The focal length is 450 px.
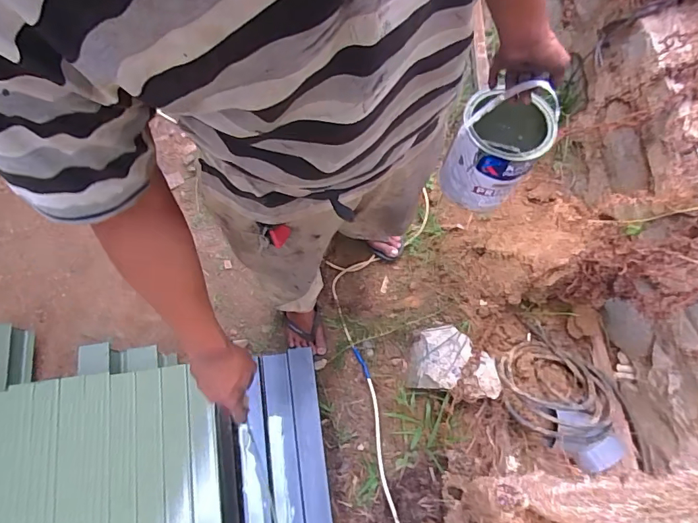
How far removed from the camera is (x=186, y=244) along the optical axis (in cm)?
48.4

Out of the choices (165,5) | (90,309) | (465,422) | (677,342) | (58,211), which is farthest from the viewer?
(90,309)

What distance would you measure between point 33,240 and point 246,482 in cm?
110.3

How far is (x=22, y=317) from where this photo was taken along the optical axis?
51.82 inches

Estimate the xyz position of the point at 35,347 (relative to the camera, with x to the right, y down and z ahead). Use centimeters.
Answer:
(-92.1, 25.2, 125.2)

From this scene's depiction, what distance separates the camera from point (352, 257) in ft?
4.636

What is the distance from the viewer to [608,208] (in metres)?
1.283

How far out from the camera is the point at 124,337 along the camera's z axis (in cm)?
132.6

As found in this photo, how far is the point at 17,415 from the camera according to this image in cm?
96.3

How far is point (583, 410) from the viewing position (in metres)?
1.182

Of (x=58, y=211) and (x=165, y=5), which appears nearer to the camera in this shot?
(x=165, y=5)

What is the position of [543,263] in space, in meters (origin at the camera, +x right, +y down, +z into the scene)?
(0.495, 0.007, 1.205)

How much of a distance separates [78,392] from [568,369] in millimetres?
1268

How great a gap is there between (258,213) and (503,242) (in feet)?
2.871

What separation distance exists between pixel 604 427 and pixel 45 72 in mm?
1298

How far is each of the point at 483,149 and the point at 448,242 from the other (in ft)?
1.849

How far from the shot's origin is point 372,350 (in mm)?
1305

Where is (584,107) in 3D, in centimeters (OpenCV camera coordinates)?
(66.3, -43.6, 135.0)

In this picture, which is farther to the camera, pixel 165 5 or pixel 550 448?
pixel 550 448

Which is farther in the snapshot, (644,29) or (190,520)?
(644,29)

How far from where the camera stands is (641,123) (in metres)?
1.112

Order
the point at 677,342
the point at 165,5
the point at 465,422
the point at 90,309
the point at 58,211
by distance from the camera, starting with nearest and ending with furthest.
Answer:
the point at 165,5
the point at 58,211
the point at 677,342
the point at 465,422
the point at 90,309

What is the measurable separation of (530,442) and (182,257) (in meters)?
1.055
